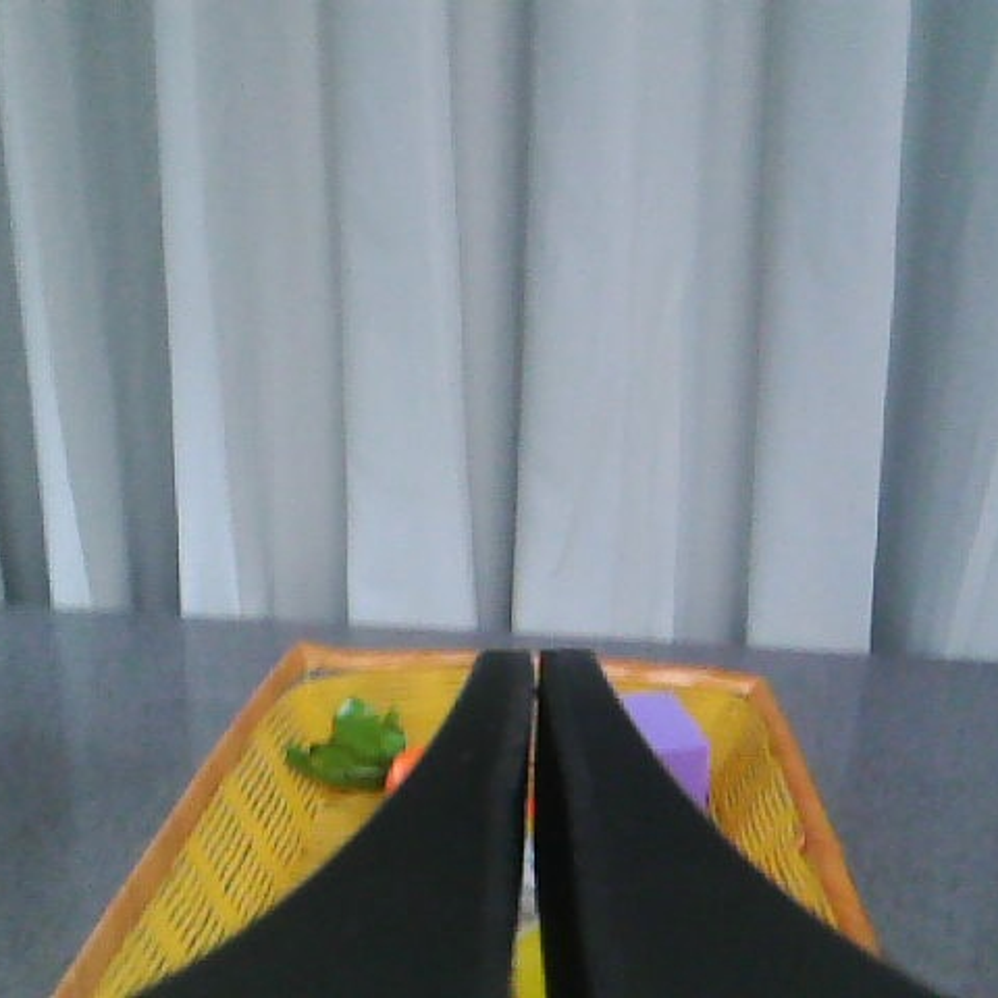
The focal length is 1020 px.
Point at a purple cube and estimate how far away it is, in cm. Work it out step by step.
Pixel: (668, 726)
Endpoints: (643, 692), (708, 783)
Size in the image = √((708 - 643)² + (783 - 692)²) = 112 px
Real size ≈ 6.1 cm
Depth = focal length · real size / size in the image = 1020 · 6.1 / 112 = 55.6 cm
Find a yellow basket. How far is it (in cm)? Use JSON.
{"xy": [252, 826], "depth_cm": 48.7}
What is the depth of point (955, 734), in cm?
68.2
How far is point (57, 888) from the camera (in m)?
0.507
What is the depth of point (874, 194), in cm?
68.5
